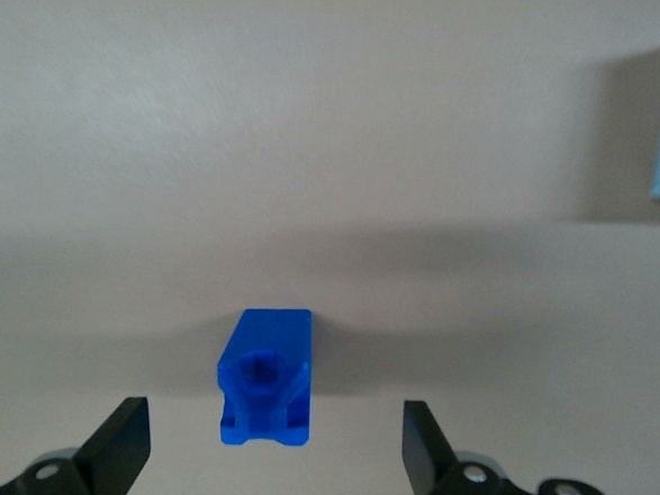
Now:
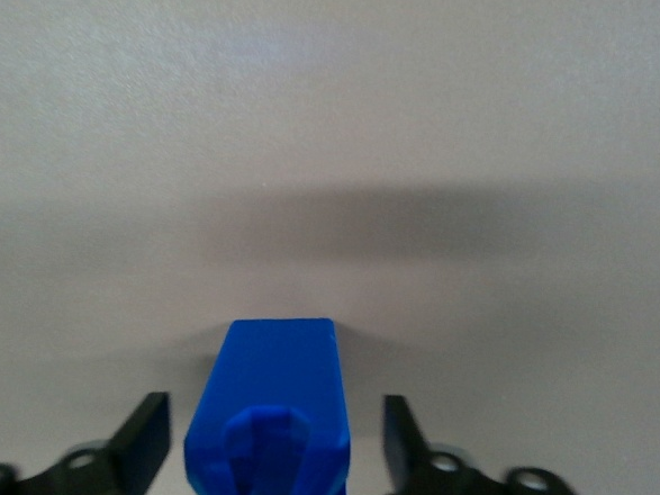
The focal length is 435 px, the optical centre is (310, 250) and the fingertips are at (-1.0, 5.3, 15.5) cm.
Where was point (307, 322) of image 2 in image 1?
[293, 311]
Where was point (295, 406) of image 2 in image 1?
[282, 351]
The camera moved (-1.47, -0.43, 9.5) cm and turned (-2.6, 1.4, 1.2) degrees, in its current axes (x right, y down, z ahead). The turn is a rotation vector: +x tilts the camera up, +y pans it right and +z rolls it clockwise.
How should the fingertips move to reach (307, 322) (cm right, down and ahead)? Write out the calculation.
In image 1: (293, 311)
Lens distortion: small
With the camera's turn undone = (293, 311) rotated by (2.6, -1.4, -1.2) degrees = (284, 291)
Disparity in y = 291 − 322 = -31 px
Pixels from centre = 291 − 250 = 41 px
Depth = (focal length × move down − pixels from centre × move ahead) / disparity = (435 × (-0.43) − 41 × 9.5) / (-31) = (-187.05 − 389.5) / (-31) = -576.55 / (-31) = 18.6 cm
Right of the camera = (x − centre x) × depth / focal length = (307 − 310) × 18.6 / 435 = -0.1 cm
Down from the camera = (y − centre y) × depth / focal length = (322 − 250) × 18.6 / 435 = 3.1 cm
From the fingertips = (right, down, depth) − fingertips = (-0.1, 3.1, 18.6) − (-1.0, 5.3, 15.5) = (0.9, -2.2, 3.1) cm
Would closing now pinch that exact spot? no
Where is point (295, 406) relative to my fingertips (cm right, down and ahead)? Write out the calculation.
In image 1: (282, 351)
Lens distortion: small
With the camera's turn undone = (282, 351) rotated by (2.6, -1.4, -1.2) degrees = (274, 331)
Disparity in y = 331 − 406 = -75 px
Pixels from centre = 331 − 250 = 81 px
Depth = (focal length × move down − pixels from centre × move ahead) / disparity = (435 × (-0.43) − 81 × 9.5) / (-75) = (-187.05 − 769.5) / (-75) = -956.55 / (-75) = 12.8 cm
Right of the camera = (x − centre x) × depth / focal length = (295 − 310) × 12.8 / 435 = -0.4 cm
Down from the camera = (y − centre y) × depth / focal length = (406 − 250) × 12.8 / 435 = 4.6 cm
From the fingertips = (right, down, depth) − fingertips = (-0.4, 4.6, 12.8) − (-1.0, 5.3, 15.5) = (0.6, -0.7, -2.7) cm
Would closing now pinch that exact spot? maybe
